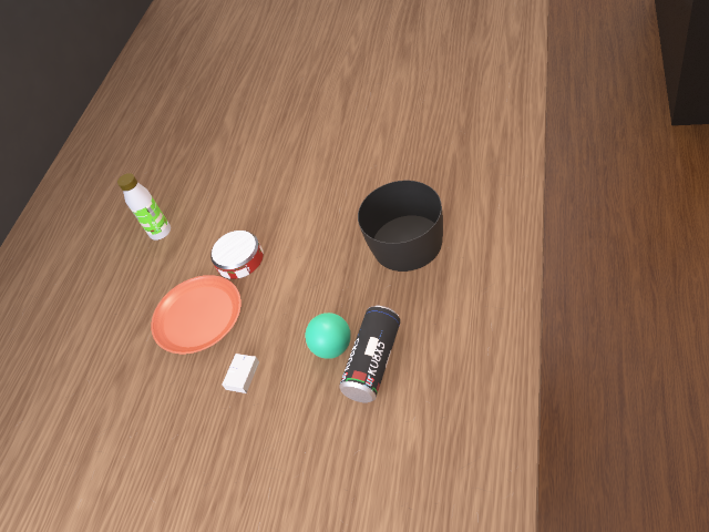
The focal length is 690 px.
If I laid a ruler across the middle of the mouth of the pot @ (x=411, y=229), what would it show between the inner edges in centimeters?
12.9 centimetres
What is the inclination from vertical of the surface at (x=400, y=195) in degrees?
5°
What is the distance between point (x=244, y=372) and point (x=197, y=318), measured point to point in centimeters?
15.7 centimetres
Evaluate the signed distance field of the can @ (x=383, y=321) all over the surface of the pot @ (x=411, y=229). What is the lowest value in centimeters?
9.2 centimetres
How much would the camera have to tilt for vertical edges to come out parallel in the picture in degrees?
49°
